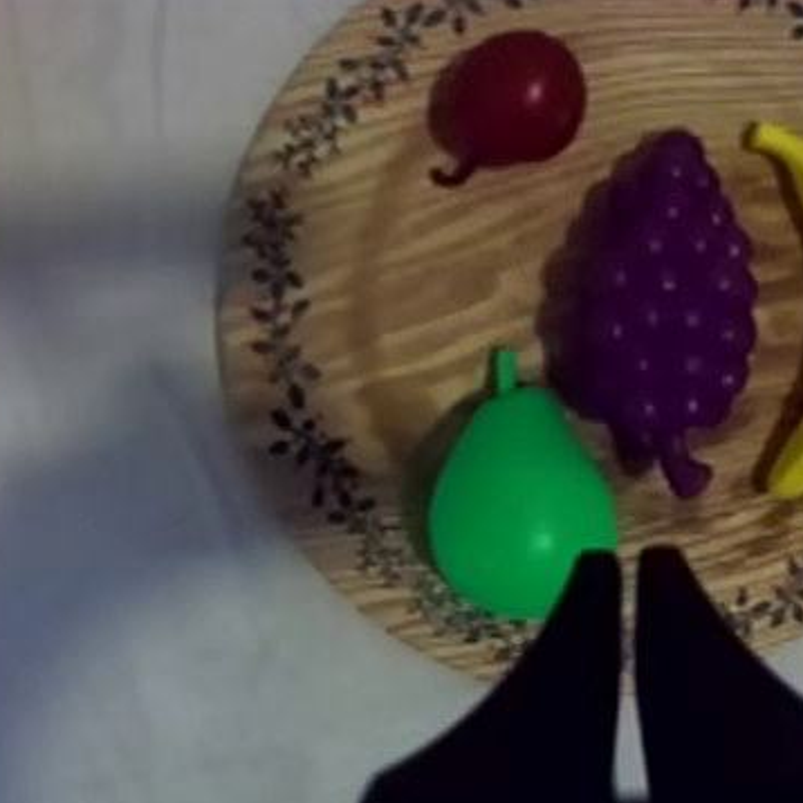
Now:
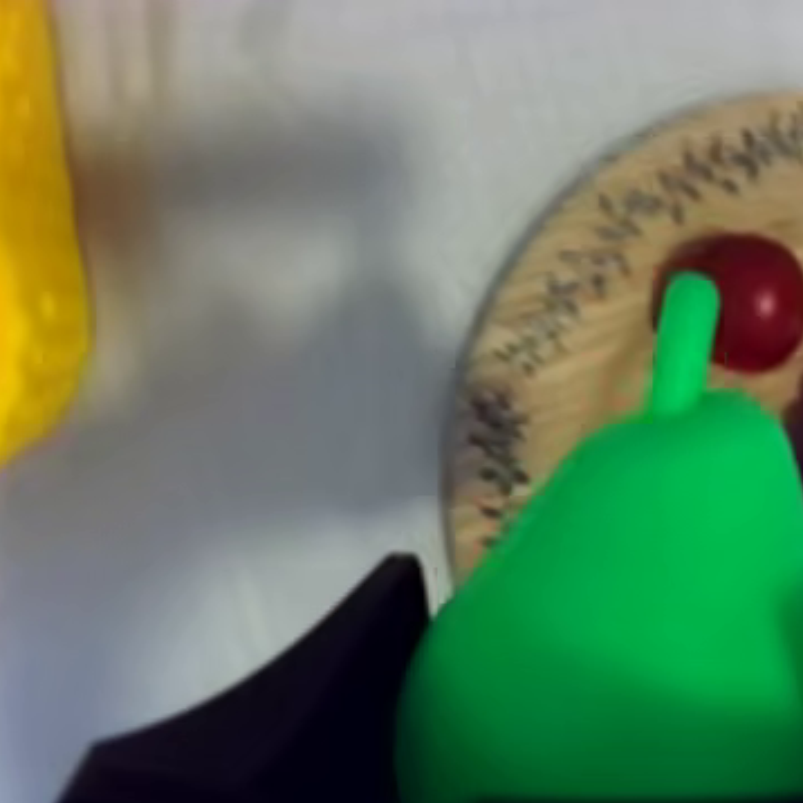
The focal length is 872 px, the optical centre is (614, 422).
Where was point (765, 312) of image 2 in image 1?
[534, 99]
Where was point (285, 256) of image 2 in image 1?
[89, 79]
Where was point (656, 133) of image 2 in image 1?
out of view
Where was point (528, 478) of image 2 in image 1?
[300, 281]
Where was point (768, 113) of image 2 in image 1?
out of view
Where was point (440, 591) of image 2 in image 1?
[218, 405]
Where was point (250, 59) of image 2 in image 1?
out of view
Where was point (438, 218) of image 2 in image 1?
[231, 38]
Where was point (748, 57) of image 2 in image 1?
out of view
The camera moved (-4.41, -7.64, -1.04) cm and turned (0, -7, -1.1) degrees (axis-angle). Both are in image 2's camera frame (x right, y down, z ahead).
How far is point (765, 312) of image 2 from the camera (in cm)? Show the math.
Match in image 1: (534, 99)
Lens distortion: too large to triangulate
Depth ≈ 29.8 cm
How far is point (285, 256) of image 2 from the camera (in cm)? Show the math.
Match in image 1: (89, 79)
Lens distortion: too large to triangulate
Depth ≈ 31.2 cm
